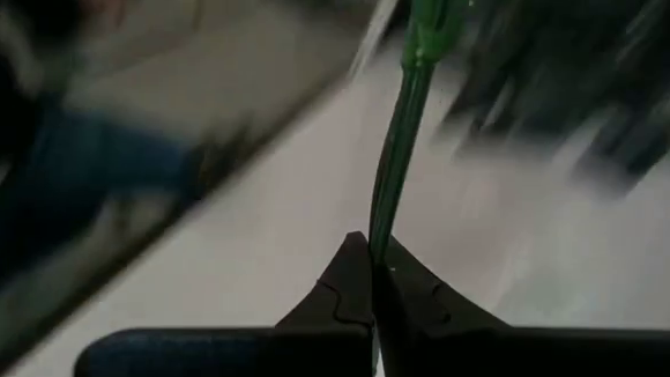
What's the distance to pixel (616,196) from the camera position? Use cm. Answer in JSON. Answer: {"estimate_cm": 43.0}
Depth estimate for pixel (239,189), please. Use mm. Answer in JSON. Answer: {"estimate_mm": 363}
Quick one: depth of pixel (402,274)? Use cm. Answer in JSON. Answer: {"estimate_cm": 7.8}
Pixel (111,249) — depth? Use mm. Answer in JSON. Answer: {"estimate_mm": 310}
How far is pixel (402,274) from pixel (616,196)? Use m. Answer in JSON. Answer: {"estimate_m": 0.472}
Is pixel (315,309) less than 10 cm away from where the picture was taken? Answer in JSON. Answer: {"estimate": true}
